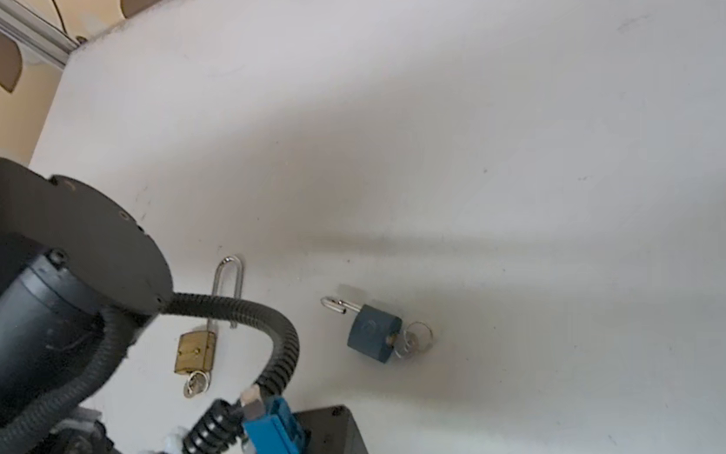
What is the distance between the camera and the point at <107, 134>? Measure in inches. 25.5 inches
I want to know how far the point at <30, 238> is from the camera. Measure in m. 0.159 metres
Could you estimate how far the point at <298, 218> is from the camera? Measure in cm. 40.6 centimetres
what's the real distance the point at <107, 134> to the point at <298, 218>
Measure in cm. 35.6 centimetres
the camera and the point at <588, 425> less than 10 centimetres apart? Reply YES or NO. NO
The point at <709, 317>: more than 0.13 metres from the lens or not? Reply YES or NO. YES
